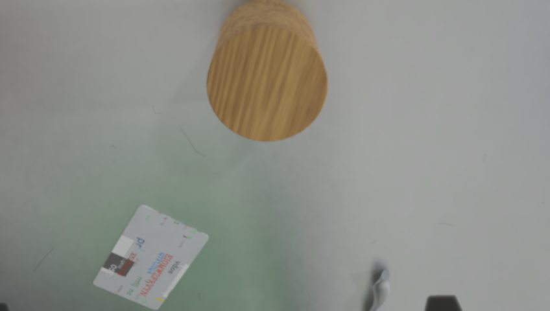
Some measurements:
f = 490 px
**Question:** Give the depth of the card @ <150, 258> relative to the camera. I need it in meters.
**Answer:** 0.355 meters or so.

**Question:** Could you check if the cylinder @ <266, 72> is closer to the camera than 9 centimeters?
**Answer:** no

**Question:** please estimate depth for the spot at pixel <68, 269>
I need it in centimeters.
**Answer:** Looks like 36.0 centimeters.

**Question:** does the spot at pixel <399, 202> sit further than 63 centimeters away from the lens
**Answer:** no

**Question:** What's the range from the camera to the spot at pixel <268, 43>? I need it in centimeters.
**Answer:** The spot at pixel <268, 43> sits about 21.7 centimeters away.

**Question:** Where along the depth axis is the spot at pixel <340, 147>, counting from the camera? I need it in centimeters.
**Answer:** Depth: 31.5 centimeters.

